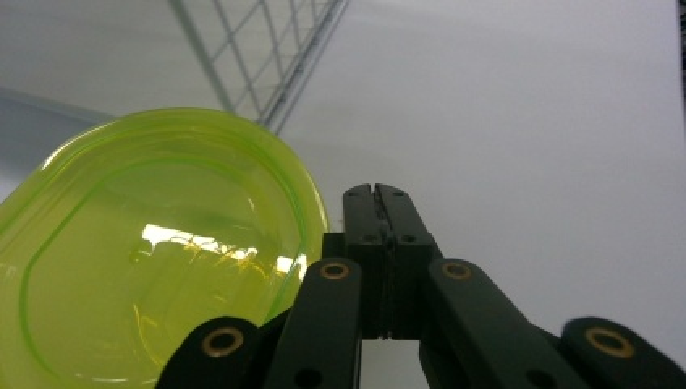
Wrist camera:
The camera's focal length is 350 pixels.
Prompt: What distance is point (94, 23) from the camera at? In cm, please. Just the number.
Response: 23

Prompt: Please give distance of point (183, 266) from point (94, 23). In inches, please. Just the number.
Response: 8

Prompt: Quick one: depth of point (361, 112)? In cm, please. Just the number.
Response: 20

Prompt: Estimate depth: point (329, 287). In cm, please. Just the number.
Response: 7

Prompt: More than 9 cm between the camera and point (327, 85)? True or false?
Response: True.

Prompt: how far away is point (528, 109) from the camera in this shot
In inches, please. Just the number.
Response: 8

